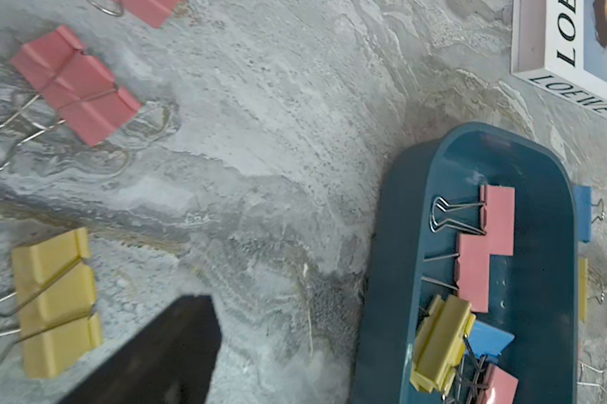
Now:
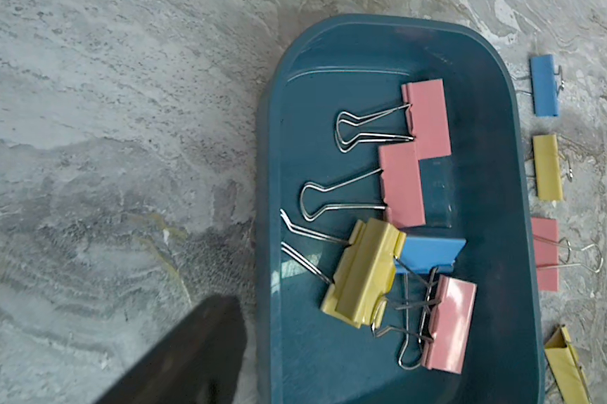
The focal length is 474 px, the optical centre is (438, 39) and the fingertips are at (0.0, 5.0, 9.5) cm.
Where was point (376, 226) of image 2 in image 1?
[458, 303]
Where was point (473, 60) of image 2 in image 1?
[545, 179]
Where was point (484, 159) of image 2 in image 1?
[539, 266]
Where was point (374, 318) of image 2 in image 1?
[445, 387]
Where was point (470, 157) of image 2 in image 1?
[525, 262]
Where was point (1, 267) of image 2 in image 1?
[200, 264]
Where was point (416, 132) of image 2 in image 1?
[487, 229]
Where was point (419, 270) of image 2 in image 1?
[476, 354]
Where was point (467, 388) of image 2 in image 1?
out of view
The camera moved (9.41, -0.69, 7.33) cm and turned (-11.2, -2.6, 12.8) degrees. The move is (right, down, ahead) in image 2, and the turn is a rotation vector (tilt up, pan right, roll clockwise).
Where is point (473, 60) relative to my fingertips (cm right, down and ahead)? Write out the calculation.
In image 1: (545, 179)
Lens distortion: small
Without the rotation = (545, 179) rotated by (11.2, 2.6, -12.8) degrees = (582, 56)
Parallax in x = 582 − 473 = 109 px
Pixels from centre = 582 − 438 = 144 px
Depth = (focal length × move right − pixels from centre × move ahead) ÷ parallax = (474 × 9.41 − 144 × 7.33) ÷ 109 = (4460.34 − 1055.52) ÷ 109 = 3404.82 ÷ 109 = 31.2 cm
Right of the camera = (x − centre x) × depth ÷ focal length = (473 − 438) × 31.2 ÷ 474 = 2.3 cm
Down from the camera = (y − centre y) × depth ÷ focal length = (60 − 39) × 31.2 ÷ 474 = 1.4 cm
From the fingertips = (right, down, depth) − fingertips = (2.3, 1.4, 31.2) − (0.0, 5.0, 9.5) = (2.3, -3.6, 21.7) cm
Between the fingers? no
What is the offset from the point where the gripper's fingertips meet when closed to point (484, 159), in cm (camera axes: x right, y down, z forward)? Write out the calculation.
In image 1: (539, 266)
Lens distortion: small
Without the rotation = (539, 266) rotated by (11.2, 2.6, -12.8) degrees = (590, 135)
Parallax in x = 590 − 484 = 106 px
Pixels from centre = 590 − 438 = 152 px
Depth = (focal length × move right − pixels from centre × move ahead) ÷ parallax = (474 × 9.41 − 152 × 7.33) ÷ 106 = (4460.34 − 1114.16) ÷ 106 = 3346.18 ÷ 106 = 31.6 cm
Right of the camera ≈ 3.1 cm
Down from the camera ≈ 7.5 cm
From the fingertips = (right, down, depth) − fingertips = (3.1, 7.5, 31.6) − (0.0, 5.0, 9.5) = (3.1, 2.5, 22.1) cm
Between the fingers? no
